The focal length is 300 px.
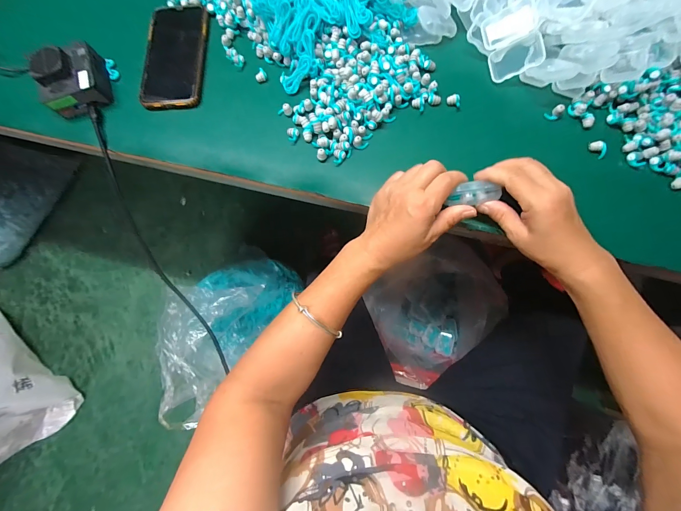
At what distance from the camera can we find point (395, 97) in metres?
0.369

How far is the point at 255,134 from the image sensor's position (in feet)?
1.253

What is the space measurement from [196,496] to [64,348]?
119.4cm

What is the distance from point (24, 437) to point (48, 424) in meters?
0.054

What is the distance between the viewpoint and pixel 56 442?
977 millimetres

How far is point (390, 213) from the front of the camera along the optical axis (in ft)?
1.030

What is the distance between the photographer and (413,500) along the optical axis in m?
0.230

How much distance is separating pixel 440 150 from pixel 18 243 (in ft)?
4.667

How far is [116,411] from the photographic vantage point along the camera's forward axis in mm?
1011

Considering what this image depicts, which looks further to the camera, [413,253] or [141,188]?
[141,188]

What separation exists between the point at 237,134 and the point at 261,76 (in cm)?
8.7

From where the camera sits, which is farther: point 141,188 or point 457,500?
point 141,188

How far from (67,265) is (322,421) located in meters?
1.232

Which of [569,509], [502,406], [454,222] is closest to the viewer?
[454,222]

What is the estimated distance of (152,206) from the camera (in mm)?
1110

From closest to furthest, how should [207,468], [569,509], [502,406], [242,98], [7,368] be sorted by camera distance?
1. [207,468]
2. [242,98]
3. [502,406]
4. [569,509]
5. [7,368]

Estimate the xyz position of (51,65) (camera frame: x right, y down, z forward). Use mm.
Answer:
(-362, -238, 378)

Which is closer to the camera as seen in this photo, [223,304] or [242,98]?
[242,98]

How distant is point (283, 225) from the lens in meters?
1.027

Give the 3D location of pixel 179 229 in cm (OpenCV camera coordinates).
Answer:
(-60.2, -9.8, 113.1)

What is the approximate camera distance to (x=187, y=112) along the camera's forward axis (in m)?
0.397

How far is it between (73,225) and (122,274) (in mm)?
273

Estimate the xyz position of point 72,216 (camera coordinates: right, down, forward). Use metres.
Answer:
(-0.992, -0.143, 1.116)
